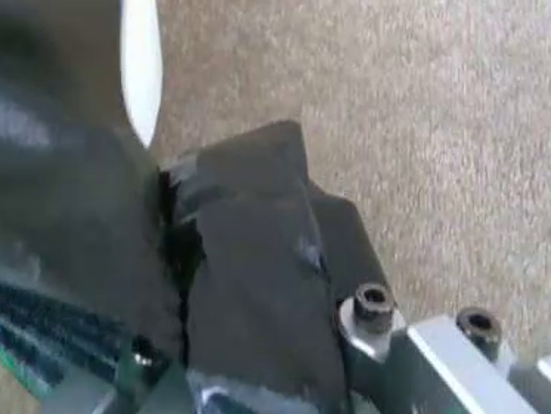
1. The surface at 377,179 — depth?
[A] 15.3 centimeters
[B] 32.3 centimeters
B
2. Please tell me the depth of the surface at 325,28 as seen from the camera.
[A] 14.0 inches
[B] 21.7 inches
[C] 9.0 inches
A
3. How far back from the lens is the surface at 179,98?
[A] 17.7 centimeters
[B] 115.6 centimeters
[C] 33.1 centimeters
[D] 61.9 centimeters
C
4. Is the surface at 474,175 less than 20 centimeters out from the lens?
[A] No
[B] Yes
A
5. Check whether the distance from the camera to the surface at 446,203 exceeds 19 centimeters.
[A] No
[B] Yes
B
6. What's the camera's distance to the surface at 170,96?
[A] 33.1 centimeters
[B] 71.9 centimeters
A
